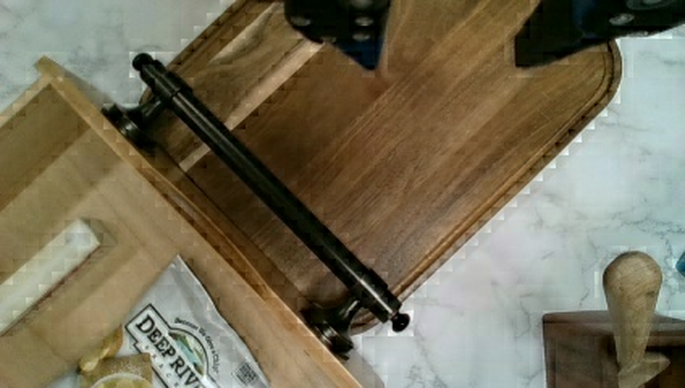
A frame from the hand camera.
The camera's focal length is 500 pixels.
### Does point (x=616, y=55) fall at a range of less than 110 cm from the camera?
Yes.

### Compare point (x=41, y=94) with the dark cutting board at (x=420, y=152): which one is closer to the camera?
Point (x=41, y=94).

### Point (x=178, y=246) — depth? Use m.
About 0.44 m.

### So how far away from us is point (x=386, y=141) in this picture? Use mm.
About 458 mm.

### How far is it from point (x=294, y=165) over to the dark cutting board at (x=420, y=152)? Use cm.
About 12 cm.

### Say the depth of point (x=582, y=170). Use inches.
About 18 in.

